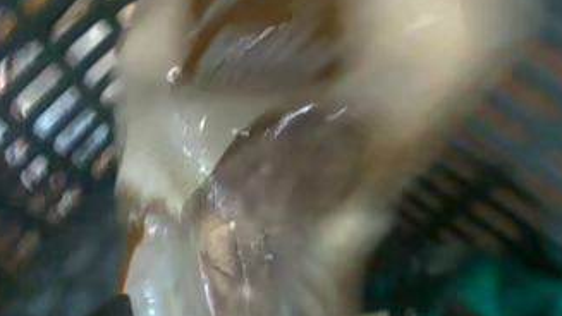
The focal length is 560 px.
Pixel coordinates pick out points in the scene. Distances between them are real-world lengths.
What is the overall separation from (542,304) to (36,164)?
242mm

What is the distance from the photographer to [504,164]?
0.229m

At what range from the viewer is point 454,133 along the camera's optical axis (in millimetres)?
233

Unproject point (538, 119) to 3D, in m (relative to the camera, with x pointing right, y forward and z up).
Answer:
(0.090, 0.192, 0.014)

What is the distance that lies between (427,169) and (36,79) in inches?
7.37

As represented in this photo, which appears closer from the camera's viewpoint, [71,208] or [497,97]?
[497,97]

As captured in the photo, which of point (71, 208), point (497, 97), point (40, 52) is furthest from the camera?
point (71, 208)

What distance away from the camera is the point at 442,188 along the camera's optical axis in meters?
0.279

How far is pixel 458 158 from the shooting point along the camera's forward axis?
248mm

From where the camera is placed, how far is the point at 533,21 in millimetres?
159

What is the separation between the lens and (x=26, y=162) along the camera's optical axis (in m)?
0.284

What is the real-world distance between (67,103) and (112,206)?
10.0 centimetres

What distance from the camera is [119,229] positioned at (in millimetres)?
354

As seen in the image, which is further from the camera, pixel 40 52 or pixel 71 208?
pixel 71 208

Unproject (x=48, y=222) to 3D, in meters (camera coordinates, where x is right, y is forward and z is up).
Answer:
(-0.138, 0.336, -0.038)

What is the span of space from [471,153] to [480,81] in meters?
0.050

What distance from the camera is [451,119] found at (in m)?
0.226
